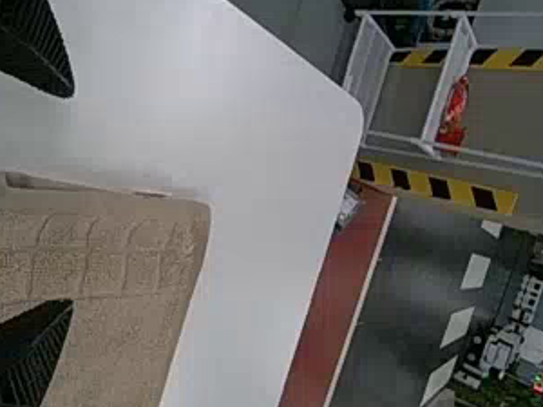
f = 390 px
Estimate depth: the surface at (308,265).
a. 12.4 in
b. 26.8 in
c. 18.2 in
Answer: c
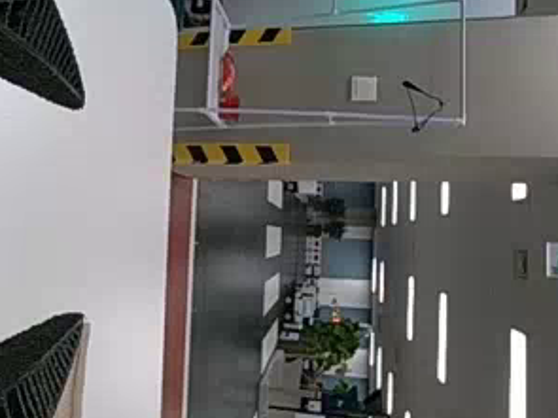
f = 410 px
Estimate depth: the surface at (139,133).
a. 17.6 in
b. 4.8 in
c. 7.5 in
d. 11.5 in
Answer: a
